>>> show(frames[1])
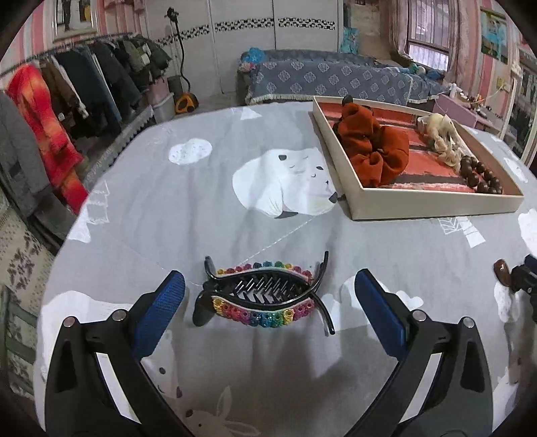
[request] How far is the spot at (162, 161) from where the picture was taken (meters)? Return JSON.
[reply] {"value_m": 0.234}
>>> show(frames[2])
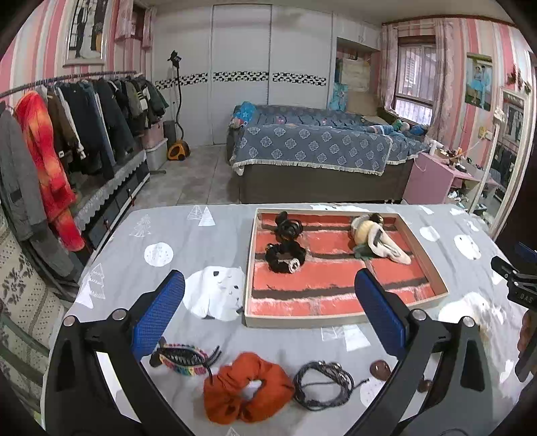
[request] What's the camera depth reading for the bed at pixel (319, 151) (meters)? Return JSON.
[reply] {"value_m": 1.501}
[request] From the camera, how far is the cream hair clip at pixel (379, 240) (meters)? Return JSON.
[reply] {"value_m": 0.343}
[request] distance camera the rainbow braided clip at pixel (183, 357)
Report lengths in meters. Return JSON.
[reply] {"value_m": 0.183}
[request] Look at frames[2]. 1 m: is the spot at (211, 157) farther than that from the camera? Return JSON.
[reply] {"value": true}
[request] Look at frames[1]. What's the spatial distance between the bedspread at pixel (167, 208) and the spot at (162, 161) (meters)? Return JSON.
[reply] {"value_m": 0.092}
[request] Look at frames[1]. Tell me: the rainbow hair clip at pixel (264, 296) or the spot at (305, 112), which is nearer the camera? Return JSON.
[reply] {"value": "rainbow hair clip at pixel (264, 296)"}
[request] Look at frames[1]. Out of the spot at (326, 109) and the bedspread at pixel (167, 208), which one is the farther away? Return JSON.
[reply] {"value": "spot at (326, 109)"}
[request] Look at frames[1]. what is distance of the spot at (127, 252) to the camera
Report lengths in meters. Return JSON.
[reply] {"value_m": 0.146}
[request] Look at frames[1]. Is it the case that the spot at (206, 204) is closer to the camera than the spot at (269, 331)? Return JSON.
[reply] {"value": false}
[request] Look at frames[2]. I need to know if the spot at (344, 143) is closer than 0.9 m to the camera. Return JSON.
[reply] {"value": false}
